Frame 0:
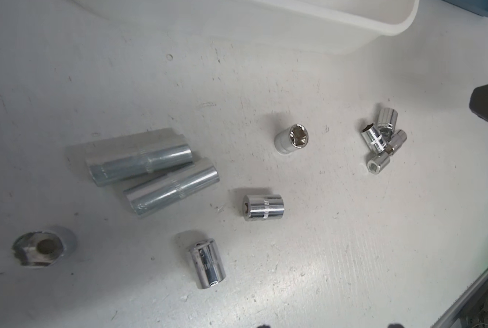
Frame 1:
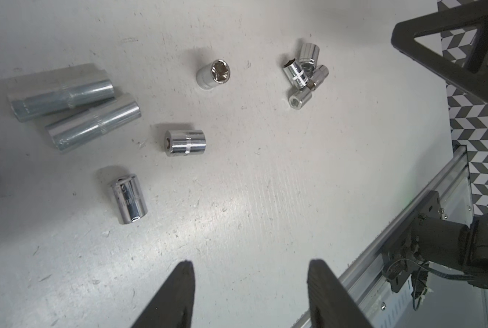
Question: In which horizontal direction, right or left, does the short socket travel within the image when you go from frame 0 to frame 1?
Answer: Left.

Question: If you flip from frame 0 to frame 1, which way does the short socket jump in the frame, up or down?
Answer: Up.

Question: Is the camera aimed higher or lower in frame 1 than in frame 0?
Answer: Lower.

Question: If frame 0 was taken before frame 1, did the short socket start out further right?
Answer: Yes.

